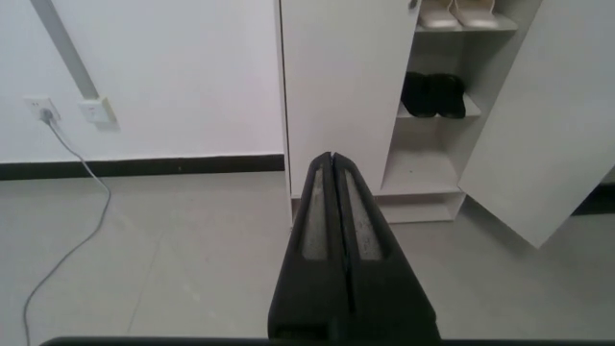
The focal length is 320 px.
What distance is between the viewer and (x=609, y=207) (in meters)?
1.122

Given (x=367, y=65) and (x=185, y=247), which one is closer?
(x=367, y=65)

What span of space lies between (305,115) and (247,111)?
398 millimetres

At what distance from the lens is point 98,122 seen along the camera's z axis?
3.600ft

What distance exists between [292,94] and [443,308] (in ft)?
2.352

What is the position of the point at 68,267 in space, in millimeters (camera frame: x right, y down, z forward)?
(-725, 276, 975)

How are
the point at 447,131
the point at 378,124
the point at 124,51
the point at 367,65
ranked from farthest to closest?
1. the point at 447,131
2. the point at 124,51
3. the point at 378,124
4. the point at 367,65

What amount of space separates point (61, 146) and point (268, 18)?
2.942ft

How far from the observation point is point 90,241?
1044 millimetres

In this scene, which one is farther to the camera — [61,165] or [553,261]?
[61,165]

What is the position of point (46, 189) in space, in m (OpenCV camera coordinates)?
(-0.985, 0.045, 1.210)

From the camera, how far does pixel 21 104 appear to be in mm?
1046

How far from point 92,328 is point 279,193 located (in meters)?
0.679

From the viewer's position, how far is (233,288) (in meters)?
0.931

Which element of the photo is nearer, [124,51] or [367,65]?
[367,65]

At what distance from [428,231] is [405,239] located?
9.3 cm

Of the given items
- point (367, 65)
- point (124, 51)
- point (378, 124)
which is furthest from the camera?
point (124, 51)

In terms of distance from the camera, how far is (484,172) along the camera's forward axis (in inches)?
35.16

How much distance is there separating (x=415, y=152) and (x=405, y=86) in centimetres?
27.6

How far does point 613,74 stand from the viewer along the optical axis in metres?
0.588

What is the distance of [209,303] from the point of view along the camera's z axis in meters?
0.900

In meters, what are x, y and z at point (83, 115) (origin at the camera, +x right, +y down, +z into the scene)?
(-0.755, -0.213, 1.080)

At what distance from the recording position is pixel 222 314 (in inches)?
34.52
